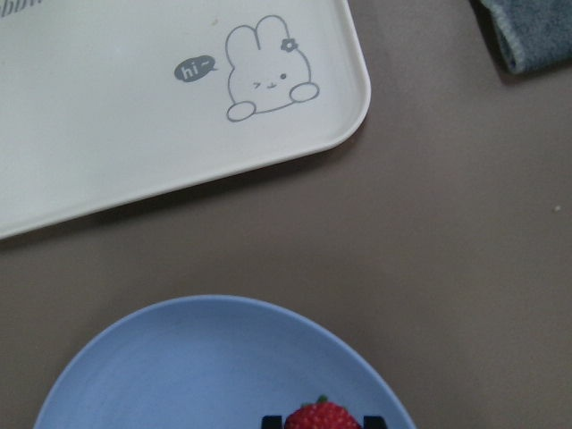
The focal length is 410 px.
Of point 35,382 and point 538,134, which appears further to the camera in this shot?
point 35,382

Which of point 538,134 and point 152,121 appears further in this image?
point 152,121

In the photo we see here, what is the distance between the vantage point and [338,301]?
0.236m

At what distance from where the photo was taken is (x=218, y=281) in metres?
0.250

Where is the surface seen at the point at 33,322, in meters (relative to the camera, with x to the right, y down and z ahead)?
(-0.165, 0.071, 0.268)

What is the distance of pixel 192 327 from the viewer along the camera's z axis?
0.761 feet

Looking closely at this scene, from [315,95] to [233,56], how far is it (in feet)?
0.197

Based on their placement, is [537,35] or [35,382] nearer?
[537,35]

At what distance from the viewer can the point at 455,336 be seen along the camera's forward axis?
0.223 m

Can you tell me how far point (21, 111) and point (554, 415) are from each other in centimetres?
37.4

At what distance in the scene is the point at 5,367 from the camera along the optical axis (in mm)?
268

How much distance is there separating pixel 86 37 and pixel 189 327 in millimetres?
212

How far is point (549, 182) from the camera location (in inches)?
8.83

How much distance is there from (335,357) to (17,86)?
28.2 centimetres

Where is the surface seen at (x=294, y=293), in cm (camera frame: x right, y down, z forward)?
(0.4, 4.7, 24.1)

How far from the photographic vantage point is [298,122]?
252mm

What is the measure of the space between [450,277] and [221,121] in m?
0.164

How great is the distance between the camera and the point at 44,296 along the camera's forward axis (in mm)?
269

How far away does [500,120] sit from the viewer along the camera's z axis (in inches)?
9.17

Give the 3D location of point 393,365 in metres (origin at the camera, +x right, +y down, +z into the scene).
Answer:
(0.058, 0.084, 0.226)

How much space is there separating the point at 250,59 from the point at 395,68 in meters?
0.090
